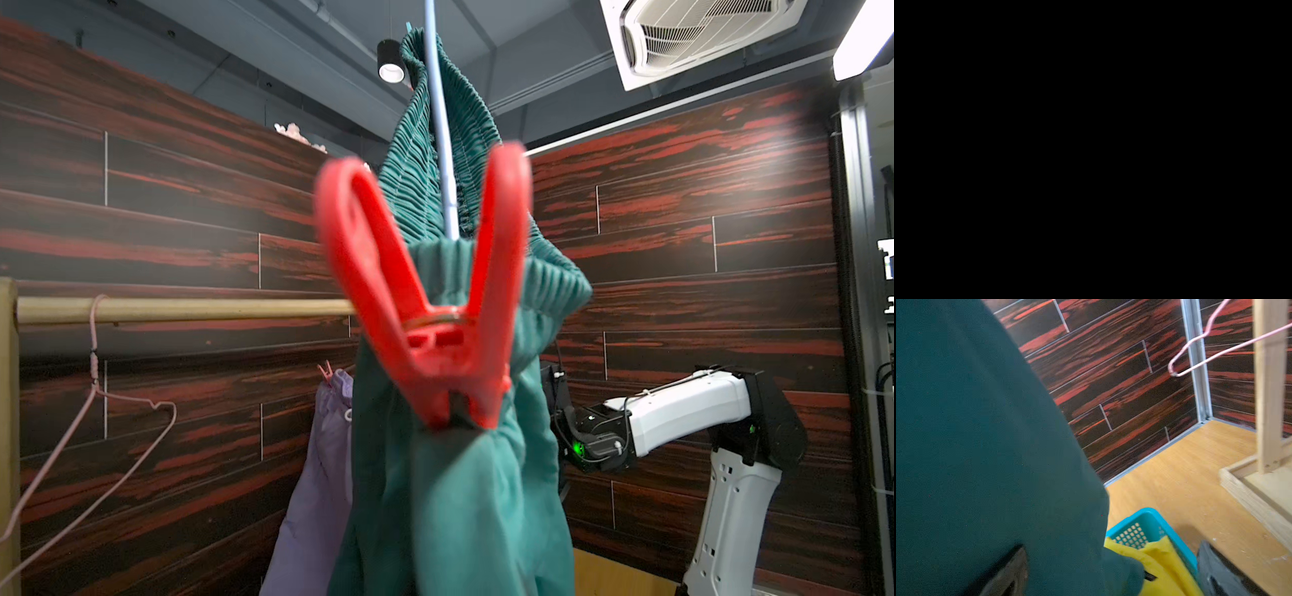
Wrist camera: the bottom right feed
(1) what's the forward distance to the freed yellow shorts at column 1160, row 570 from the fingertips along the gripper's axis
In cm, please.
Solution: Approximately 11.2 cm
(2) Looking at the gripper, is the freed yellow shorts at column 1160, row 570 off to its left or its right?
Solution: Right
